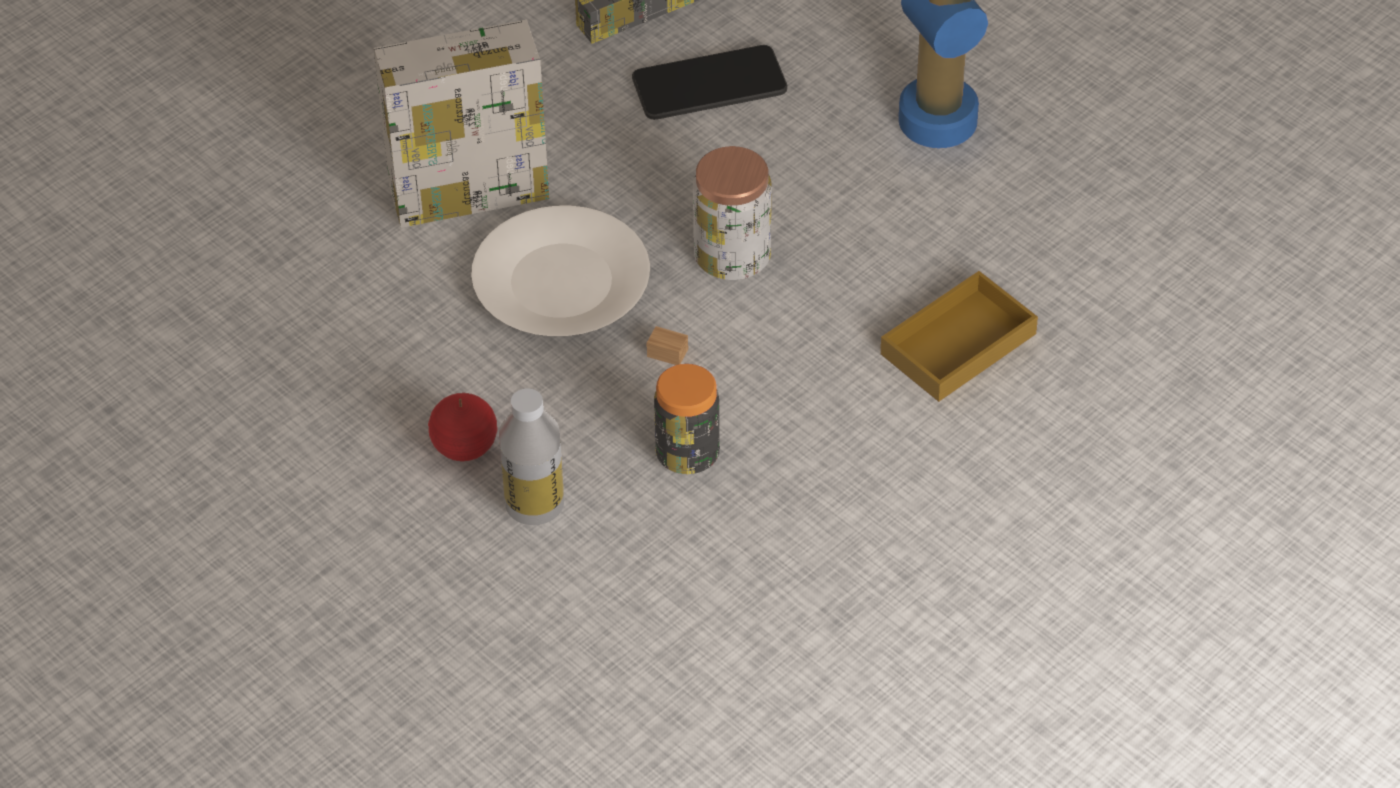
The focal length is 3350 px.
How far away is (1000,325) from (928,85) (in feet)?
0.955

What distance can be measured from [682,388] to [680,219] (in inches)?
13.34

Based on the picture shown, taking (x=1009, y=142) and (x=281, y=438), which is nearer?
(x=281, y=438)

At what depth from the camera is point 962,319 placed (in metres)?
3.395

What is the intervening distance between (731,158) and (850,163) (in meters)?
0.212

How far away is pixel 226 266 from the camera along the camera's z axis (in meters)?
3.459

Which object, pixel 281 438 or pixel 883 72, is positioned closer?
pixel 281 438

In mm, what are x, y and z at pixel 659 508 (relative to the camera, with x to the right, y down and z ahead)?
(-39, 111, 3242)

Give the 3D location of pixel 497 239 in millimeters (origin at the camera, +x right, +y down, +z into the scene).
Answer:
(-209, -160, 3456)

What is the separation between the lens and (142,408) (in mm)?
3333

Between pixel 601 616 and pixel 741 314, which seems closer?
pixel 601 616

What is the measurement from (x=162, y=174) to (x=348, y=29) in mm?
287

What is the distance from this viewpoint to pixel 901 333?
336.5 centimetres

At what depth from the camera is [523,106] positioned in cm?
340.6

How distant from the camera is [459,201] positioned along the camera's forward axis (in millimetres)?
3484

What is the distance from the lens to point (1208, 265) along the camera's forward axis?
135.59 inches

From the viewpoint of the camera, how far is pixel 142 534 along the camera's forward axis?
3228mm

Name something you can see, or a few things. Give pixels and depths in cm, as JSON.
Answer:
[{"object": "box", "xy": [463, 122], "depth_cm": 340.1}]
